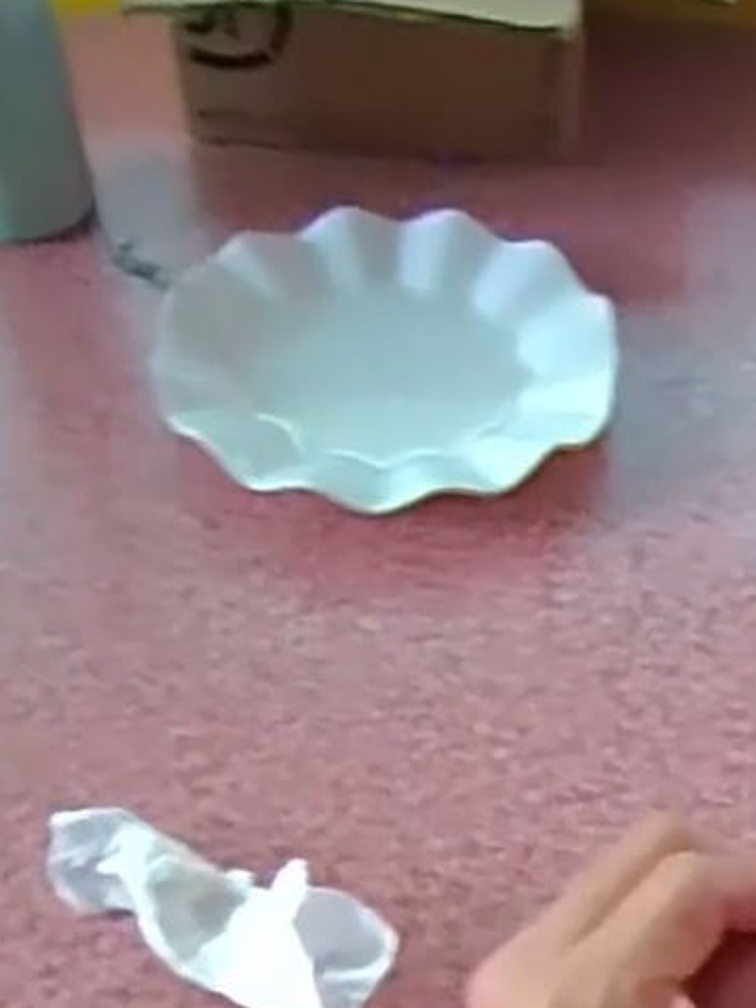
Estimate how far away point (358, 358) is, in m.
0.591
